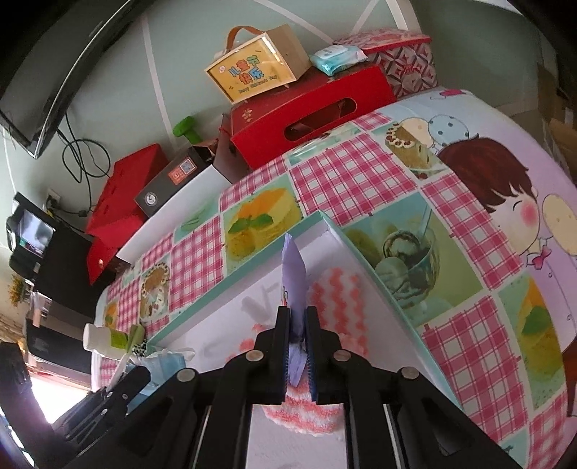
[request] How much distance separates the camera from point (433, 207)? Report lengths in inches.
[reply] Roughly 7.0 in from the viewpoint.
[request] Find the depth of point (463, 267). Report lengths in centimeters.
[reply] Depth: 14.2 cm.
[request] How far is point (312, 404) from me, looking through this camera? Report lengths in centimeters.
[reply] Estimated at 13.1 cm.
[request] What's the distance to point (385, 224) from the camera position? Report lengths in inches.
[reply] 7.7 in from the camera.
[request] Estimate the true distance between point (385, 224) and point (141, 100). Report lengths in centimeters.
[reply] Around 71.1 cm.
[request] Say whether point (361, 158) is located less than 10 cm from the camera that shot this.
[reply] nope
